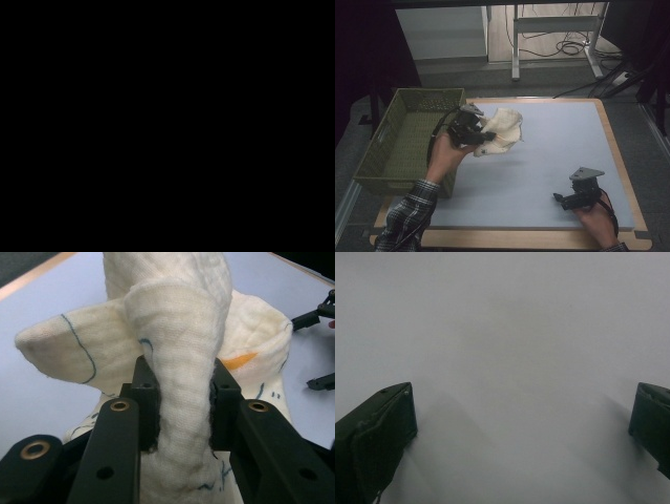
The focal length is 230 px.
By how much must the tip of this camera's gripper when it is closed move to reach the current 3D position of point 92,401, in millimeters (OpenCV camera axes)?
(-98, 27, 162)

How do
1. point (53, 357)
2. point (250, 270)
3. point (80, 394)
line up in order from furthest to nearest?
point (250, 270)
point (80, 394)
point (53, 357)

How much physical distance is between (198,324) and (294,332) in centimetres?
32.2

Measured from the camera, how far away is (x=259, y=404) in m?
0.08

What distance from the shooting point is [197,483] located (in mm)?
84

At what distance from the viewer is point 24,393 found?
0.27 meters

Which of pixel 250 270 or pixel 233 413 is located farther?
pixel 250 270

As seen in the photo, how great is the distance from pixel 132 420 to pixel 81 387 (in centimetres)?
23.0

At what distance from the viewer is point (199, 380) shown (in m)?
0.09

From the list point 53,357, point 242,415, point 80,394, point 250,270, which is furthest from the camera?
point 250,270

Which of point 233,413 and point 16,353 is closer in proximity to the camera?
point 233,413

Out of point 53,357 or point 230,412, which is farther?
point 53,357

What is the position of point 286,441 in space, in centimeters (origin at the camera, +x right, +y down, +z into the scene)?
(3.2, 1.7, 6.2)

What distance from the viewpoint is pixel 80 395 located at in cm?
27.5

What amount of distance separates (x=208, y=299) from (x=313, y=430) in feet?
0.89

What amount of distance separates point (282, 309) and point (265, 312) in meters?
0.25

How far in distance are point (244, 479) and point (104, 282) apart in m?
0.36

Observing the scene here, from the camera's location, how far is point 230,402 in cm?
8.4

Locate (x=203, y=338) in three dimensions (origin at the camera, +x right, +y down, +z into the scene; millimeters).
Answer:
(14, -15, 89)

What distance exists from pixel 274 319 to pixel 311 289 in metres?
0.33

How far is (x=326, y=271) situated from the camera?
1.611 ft

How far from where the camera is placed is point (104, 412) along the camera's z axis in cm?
7.4

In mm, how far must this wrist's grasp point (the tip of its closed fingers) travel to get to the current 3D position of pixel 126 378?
36

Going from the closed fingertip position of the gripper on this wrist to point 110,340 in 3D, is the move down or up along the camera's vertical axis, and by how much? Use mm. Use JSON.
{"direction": "up", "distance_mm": 21}

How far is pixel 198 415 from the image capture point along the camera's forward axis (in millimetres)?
84

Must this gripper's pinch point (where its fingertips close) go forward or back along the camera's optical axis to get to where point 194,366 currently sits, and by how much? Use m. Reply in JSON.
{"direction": "back", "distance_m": 0.025}

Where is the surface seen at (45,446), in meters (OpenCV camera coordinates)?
(-0.034, 0.019, 0.061)
